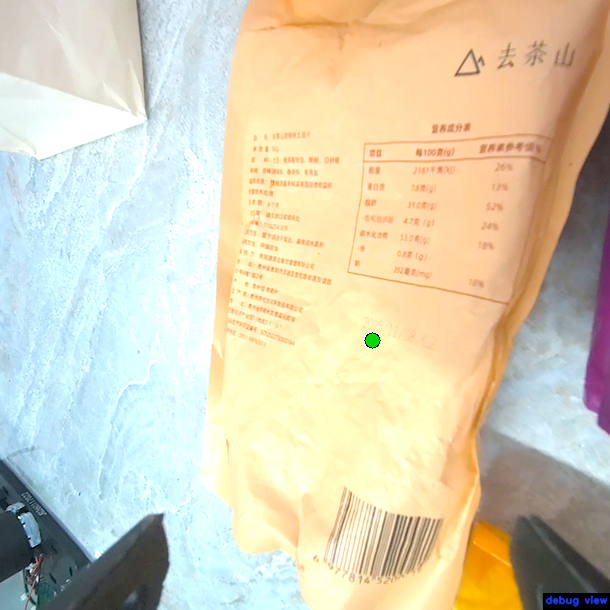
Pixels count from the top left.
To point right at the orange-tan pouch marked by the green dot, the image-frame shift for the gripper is up.
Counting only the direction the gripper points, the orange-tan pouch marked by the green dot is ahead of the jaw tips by 6.7 cm.
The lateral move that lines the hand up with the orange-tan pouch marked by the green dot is 0.9 cm right.
